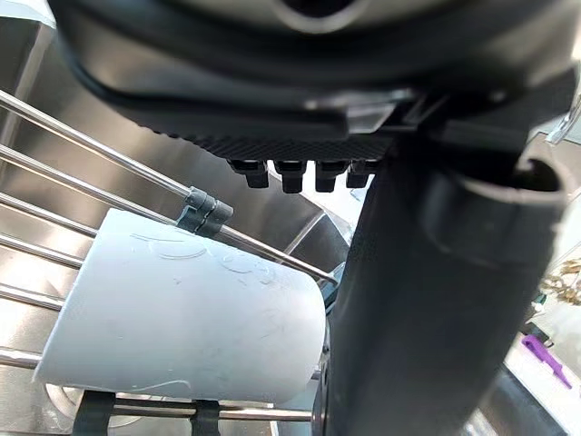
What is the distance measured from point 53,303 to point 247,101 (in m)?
0.173

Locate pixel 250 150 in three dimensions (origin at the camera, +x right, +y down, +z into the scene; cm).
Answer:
(-1.5, -2.3, 7.7)

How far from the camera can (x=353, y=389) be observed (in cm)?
6.1

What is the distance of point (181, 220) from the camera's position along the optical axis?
18.9 cm

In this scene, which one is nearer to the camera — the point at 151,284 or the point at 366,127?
the point at 366,127

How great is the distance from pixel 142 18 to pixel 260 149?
40mm

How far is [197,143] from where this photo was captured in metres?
0.069

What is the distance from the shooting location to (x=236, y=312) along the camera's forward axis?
0.123 metres

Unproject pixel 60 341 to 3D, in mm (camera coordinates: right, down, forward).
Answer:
(-89, 40, 98)

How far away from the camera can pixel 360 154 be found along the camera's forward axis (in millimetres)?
68

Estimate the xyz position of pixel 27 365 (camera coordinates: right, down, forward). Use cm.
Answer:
(-12.5, 6.1, 12.0)

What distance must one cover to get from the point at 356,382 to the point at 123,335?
9.2 centimetres

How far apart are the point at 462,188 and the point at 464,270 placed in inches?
0.53

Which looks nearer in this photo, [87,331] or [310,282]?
[87,331]

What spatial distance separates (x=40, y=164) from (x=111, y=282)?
130mm

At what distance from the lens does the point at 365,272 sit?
59 millimetres

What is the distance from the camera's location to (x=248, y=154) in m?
0.082

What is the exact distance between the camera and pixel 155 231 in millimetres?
126

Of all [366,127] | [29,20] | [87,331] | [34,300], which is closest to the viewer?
[366,127]

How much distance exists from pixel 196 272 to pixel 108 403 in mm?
71

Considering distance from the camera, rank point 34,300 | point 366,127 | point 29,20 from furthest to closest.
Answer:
point 29,20 > point 34,300 > point 366,127

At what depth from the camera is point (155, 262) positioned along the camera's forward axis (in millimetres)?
115

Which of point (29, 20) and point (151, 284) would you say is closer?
point (151, 284)
